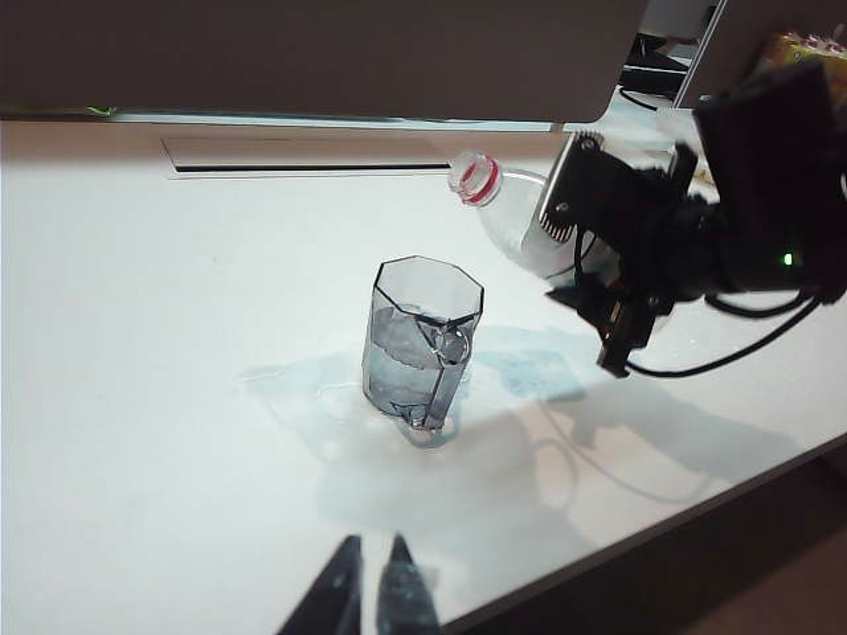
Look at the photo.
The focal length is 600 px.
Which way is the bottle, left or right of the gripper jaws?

right

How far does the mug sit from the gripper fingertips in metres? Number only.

0.307

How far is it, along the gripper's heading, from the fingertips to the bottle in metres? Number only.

0.333

